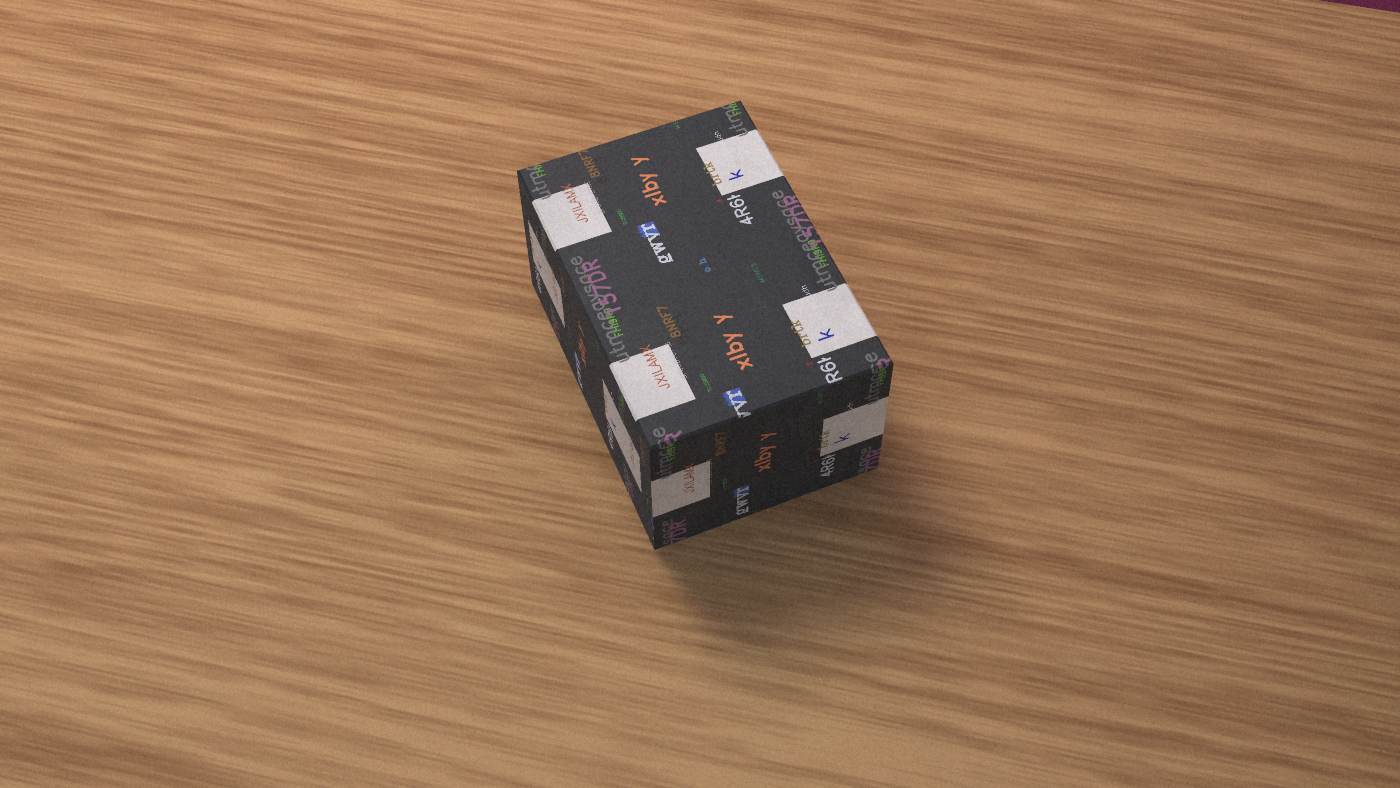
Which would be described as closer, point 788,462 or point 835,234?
point 788,462

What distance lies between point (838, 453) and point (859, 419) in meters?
0.018

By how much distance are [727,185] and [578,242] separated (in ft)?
0.173

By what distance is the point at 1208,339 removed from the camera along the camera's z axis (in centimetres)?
61.5

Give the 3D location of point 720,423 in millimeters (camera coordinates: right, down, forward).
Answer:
(6, 9, 523)

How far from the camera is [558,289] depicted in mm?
578

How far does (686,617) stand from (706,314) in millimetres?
96

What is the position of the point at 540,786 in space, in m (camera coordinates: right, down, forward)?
(-0.047, 0.116, 0.526)

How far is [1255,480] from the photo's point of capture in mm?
584

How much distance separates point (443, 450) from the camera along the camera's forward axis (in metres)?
0.591

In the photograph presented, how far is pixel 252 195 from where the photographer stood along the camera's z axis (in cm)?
65.3

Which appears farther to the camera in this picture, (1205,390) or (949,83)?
(949,83)

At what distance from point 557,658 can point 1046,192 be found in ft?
0.832

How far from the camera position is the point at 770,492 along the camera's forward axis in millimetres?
570

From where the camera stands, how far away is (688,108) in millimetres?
676

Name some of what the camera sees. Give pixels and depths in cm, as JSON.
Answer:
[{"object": "box", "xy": [704, 322], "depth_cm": 54.3}]

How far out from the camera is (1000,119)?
0.672 m

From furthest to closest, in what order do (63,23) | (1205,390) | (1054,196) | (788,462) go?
(63,23) > (1054,196) > (1205,390) > (788,462)
